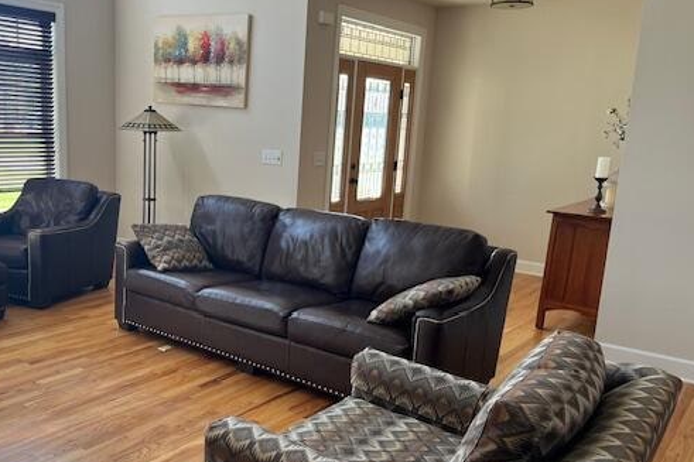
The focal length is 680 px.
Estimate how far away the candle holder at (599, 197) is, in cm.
503.5
